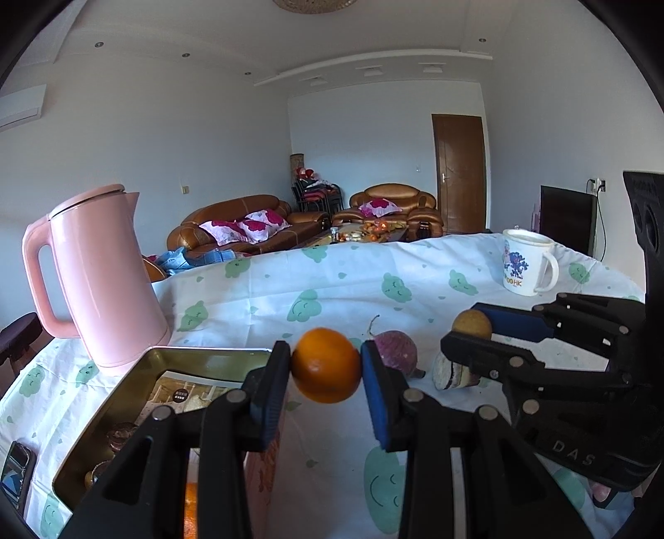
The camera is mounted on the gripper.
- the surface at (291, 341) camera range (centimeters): 29.9
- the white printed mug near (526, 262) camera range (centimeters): 30.8
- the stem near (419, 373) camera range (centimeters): 21.8
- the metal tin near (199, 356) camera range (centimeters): 21.9
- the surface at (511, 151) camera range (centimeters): 234.7
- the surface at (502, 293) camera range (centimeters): 34.7
